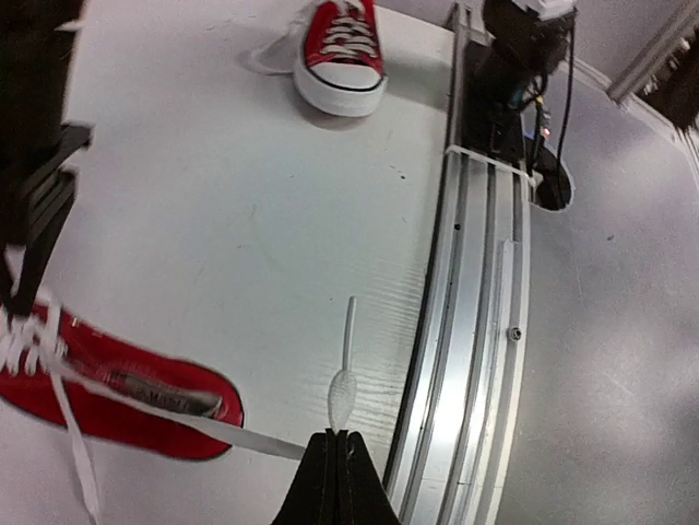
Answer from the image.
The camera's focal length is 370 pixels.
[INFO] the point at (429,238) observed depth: 0.308 m.
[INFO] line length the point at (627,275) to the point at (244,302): 0.395 m.
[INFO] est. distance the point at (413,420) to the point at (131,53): 0.469 m.
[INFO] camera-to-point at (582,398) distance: 0.266 m.
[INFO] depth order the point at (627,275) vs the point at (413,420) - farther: The point at (627,275).
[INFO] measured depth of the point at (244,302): 0.261 m.
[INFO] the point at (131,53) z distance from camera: 0.342 m.
